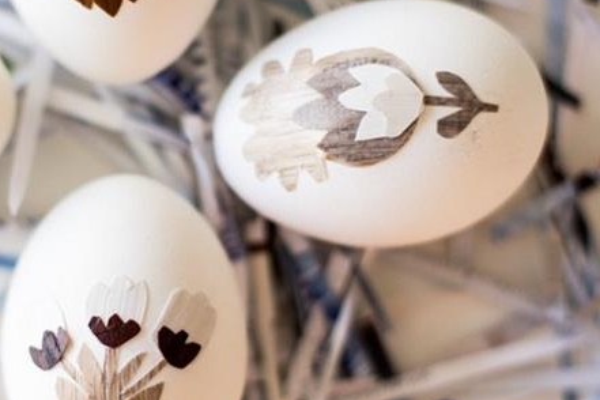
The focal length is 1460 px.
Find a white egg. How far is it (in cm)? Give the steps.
Pixel: (382, 124)
Opposite edges: (215, 150), (544, 98)
Size in the image = sqrt((544 - 215)**2 + (150 - 98)**2) = 333 px
Actual size ~ 5.7 cm
Distance from the camera = focal length * actual size / size in the image = 1460 * 5.7 / 333 = 25.0 cm
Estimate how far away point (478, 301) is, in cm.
29.5
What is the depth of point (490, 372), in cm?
29.6
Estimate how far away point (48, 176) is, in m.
0.288
